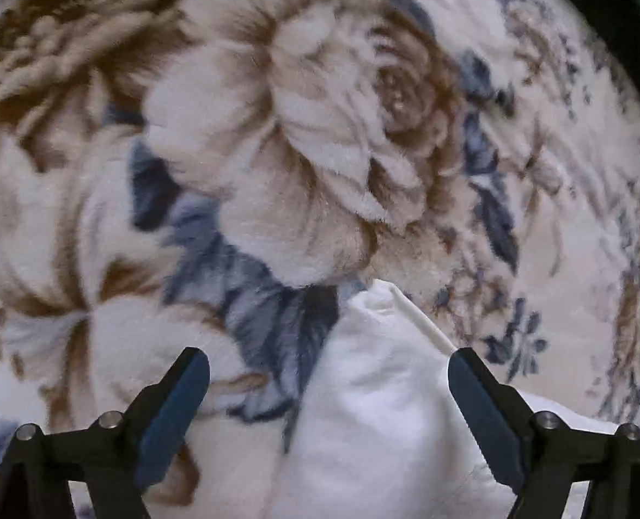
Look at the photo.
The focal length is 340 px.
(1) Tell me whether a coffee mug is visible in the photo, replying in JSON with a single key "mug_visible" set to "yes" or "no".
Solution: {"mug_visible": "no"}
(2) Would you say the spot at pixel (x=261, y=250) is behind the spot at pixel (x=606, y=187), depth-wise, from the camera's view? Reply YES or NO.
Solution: NO
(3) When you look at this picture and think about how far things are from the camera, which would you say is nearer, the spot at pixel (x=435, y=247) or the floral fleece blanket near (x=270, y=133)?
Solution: the floral fleece blanket near (x=270, y=133)
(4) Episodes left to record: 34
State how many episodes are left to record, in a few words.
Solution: 34 episodes
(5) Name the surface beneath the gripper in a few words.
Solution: A soft, floral-patterned blanket
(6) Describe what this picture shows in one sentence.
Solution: A two-fingered black gripper is positioned over a white cloth lying on a soft fabric with a brown, cream and blue-grey floral print.
